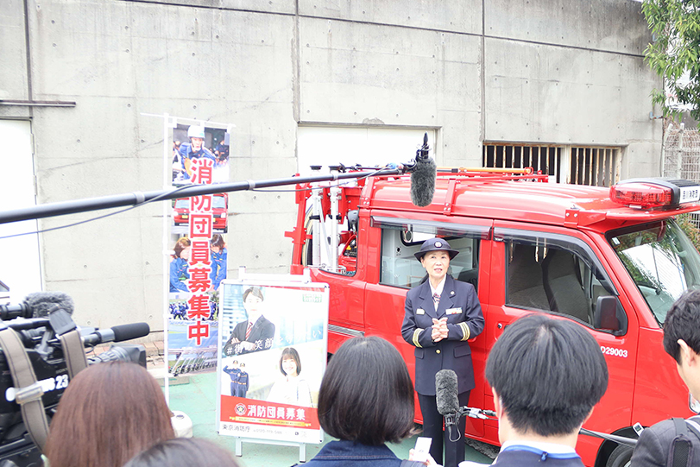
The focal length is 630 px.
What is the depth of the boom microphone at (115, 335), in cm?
263.7
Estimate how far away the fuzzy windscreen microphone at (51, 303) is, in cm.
273.2
